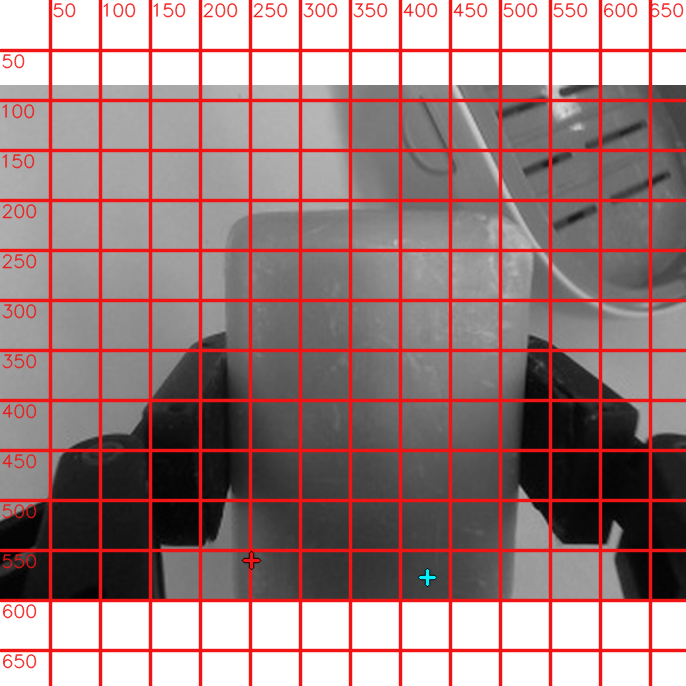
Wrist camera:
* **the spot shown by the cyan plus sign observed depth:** 8cm
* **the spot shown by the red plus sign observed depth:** 8cm
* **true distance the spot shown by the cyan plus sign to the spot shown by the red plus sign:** 3cm
